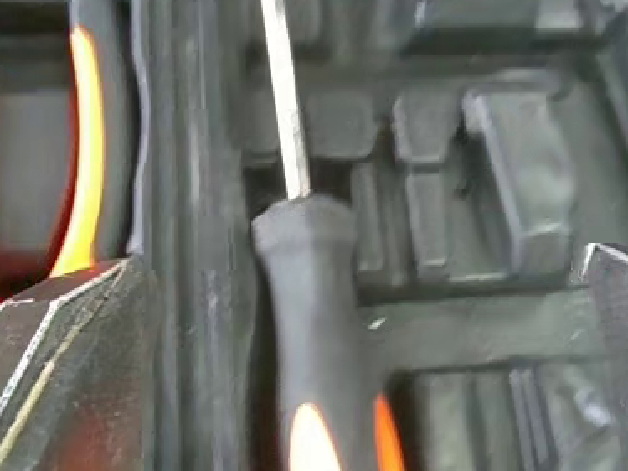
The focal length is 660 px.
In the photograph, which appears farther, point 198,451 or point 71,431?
point 198,451

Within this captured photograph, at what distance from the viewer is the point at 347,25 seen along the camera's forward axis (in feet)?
0.599

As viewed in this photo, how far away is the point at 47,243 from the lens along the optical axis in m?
0.151

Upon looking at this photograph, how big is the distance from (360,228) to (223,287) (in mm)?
38

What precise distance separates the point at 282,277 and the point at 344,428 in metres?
0.036

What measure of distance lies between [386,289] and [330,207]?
0.024 meters

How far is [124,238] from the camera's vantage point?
14.7 centimetres

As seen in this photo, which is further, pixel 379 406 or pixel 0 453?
pixel 379 406

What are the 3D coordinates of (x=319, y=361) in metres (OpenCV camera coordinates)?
(0.001, 0.027, 0.140)

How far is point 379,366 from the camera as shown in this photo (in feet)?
0.514

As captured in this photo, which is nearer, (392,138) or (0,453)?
(0,453)

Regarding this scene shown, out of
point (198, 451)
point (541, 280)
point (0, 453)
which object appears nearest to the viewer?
point (0, 453)

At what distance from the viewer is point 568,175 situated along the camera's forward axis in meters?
0.165

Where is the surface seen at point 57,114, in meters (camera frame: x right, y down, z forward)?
(-0.063, -0.030, 0.162)

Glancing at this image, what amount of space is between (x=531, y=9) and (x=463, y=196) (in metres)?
0.062

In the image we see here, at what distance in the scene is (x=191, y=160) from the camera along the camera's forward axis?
0.500 ft

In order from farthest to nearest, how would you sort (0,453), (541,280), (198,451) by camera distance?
(541,280), (198,451), (0,453)

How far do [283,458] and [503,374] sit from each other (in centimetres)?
5.6

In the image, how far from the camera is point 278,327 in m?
0.145

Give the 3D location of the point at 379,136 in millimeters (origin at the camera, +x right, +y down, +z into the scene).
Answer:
(16, -25, 166)

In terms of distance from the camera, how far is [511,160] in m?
0.166

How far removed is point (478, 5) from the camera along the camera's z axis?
0.182 metres

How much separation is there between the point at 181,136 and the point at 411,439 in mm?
87
